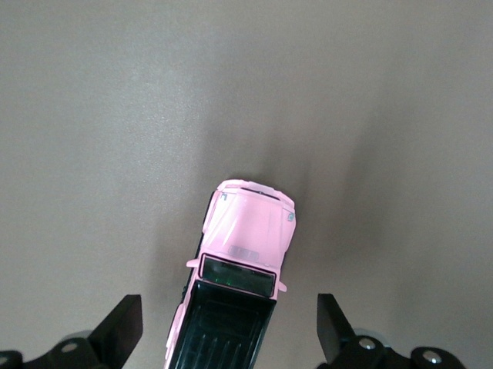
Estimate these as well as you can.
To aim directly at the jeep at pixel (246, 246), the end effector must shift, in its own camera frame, up.
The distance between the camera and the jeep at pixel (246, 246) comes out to 6.5 inches.
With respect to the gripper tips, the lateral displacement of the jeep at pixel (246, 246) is 0.4 inches to the right.
